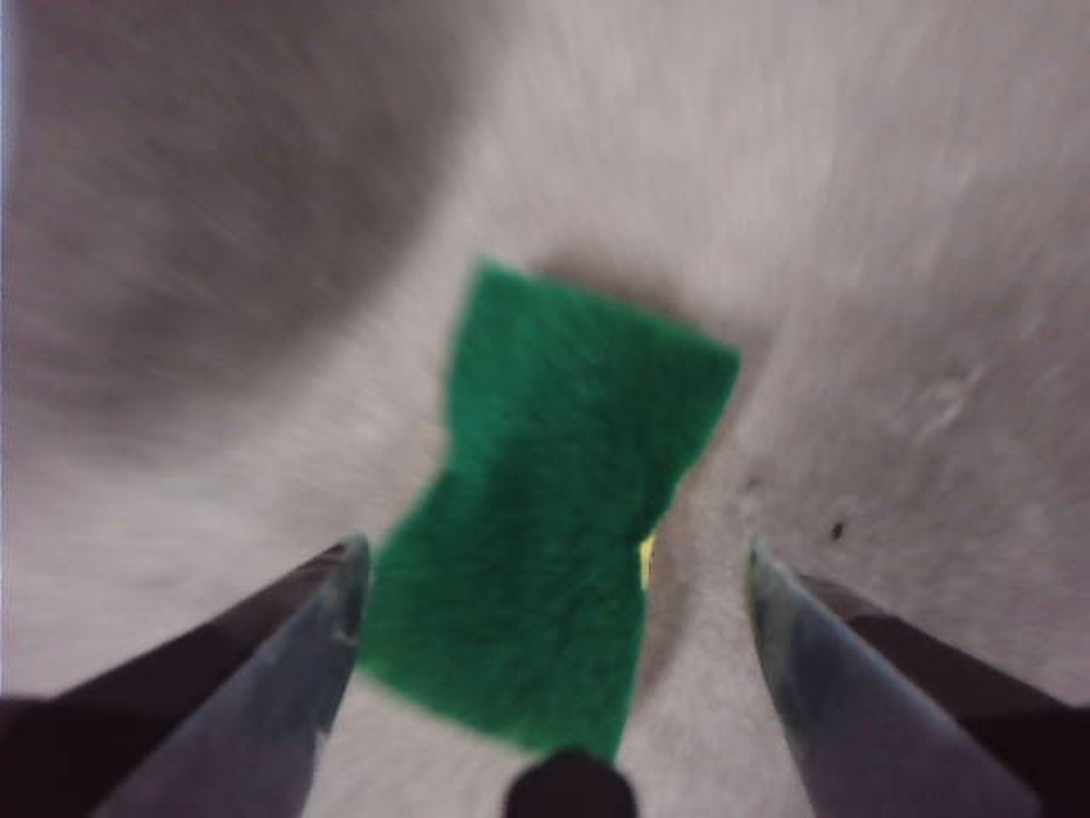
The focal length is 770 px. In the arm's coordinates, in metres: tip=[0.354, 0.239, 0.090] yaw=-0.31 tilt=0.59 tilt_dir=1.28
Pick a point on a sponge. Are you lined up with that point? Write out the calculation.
Sponge: at (504, 612)
Going straight down, the gripper lands at: (558, 559)
Error right in the picture ≈ -0.012 m
Error up in the picture ≈ -0.012 m
Picture right, in the arm's axes = (cos(yaw), sin(yaw)) = (cos(-0.31), sin(-0.31)) = (0.952, -0.305)
Picture up, in the arm's axes = (-sin(yaw), cos(yaw)) = (0.305, 0.952)
Move = error right × picture right + error up × picture up = -0.012 × (0.952, -0.305) + (-0.012) × (0.305, 0.952) = (-0.015, -0.008) m
Target = tip + move = (0.354, 0.239) + (-0.015, -0.008) = (0.339, 0.231) m
Distance to move = √((-0.015)² + (-0.008)²) = 0.017 m
Lined up (within 0.02 m)? 0.017 < 0.02, so yes
